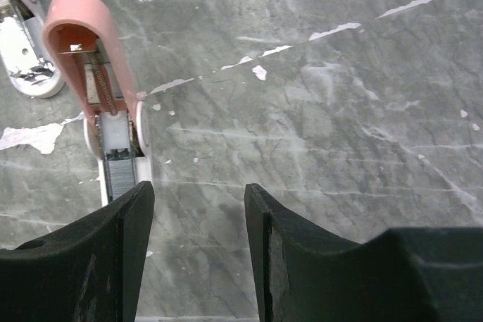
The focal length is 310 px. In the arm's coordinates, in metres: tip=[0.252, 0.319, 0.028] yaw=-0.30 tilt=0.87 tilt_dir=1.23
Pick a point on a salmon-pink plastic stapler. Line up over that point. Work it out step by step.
Salmon-pink plastic stapler: at (2, 5)
Going straight down, the gripper lands at: (198, 185)
Offset right in the image ≈ -0.095 m
Offset up in the image ≈ 0.089 m
Image right, in the arm's axes = (cos(yaw), sin(yaw)) = (cos(-0.30), sin(-0.30)) = (0.955, -0.296)
Image up, in the arm's axes = (-sin(yaw), cos(yaw)) = (0.296, 0.955)
Move = offset right · image right + offset up · image up = -0.095 · (0.955, -0.296) + 0.089 · (0.296, 0.955) = (-0.064, 0.113) m
Target = tip + move = (0.252, 0.319) + (-0.064, 0.113) = (0.188, 0.432) m
Distance to move = √((-0.064)² + 0.113²) = 0.130 m
Already lined up (within 0.02 m)? 0.130 ≥ 0.02, so no
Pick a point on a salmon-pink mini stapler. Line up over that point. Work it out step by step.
Salmon-pink mini stapler: at (83, 45)
Going straight down, the gripper lands at: (198, 185)
Offset right in the image ≈ -0.040 m
Offset up in the image ≈ 0.056 m
Image right, in the arm's axes = (cos(yaw), sin(yaw)) = (cos(-0.30), sin(-0.30)) = (0.955, -0.296)
Image up, in the arm's axes = (-sin(yaw), cos(yaw)) = (0.296, 0.955)
Move = offset right · image right + offset up · image up = -0.040 · (0.955, -0.296) + 0.056 · (0.296, 0.955) = (-0.022, 0.065) m
Target = tip + move = (0.252, 0.319) + (-0.022, 0.065) = (0.230, 0.384) m
Distance to move = √((-0.022)² + 0.065²) = 0.069 m
Already lined up (within 0.02 m)? 0.069 ≥ 0.02, so no
